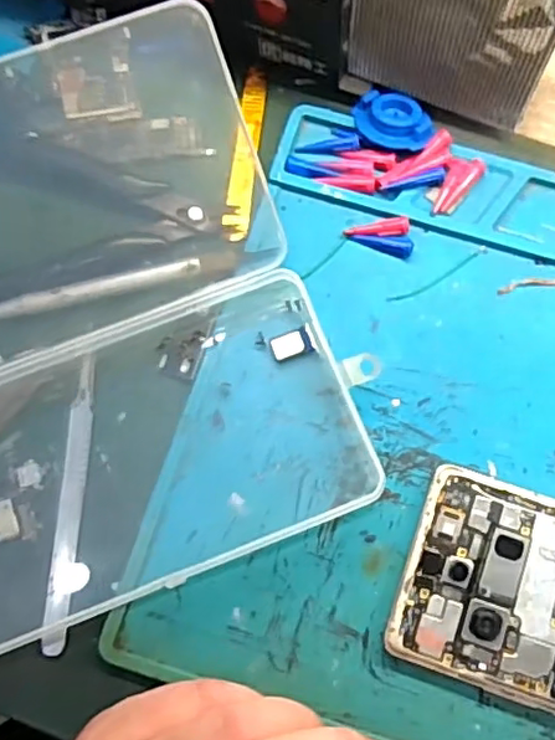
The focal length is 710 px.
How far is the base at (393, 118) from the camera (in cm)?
31.0
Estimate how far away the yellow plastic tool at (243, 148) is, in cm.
31.4
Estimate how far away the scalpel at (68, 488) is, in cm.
27.8
